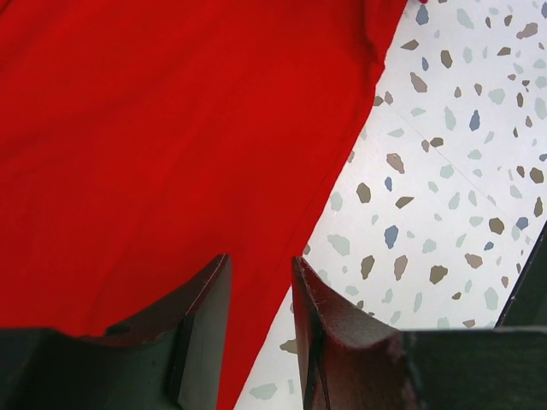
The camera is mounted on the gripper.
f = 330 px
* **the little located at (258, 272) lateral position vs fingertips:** left 0.6 centimetres
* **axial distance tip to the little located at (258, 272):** 4.1 centimetres
